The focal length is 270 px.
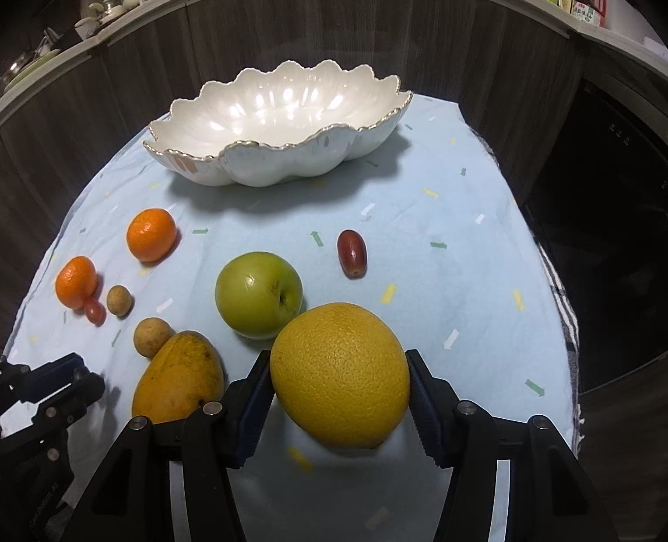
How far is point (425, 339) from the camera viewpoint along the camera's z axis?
5.82 inches

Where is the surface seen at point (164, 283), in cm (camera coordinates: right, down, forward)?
(-12.7, 0.8, 17.4)

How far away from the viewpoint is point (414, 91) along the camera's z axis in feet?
1.747

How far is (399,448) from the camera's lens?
0.369 ft

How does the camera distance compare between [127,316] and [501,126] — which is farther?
[501,126]

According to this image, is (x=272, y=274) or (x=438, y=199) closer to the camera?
(x=272, y=274)

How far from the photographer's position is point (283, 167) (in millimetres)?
187

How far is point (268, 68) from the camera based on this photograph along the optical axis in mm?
527

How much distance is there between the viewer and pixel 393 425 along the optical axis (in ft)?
0.275

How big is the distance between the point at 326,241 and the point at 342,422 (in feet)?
0.446

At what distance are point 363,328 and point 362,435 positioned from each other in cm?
3.8

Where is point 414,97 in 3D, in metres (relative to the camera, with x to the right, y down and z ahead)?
(0.127, -0.280, 0.355)

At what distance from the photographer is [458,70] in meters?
0.454

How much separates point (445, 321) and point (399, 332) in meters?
0.031

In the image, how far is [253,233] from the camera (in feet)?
0.660

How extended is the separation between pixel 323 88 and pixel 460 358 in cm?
35.7

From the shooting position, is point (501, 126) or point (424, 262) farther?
point (501, 126)

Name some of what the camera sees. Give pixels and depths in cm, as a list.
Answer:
- scalloped bowl (265, 167): 17.9 cm
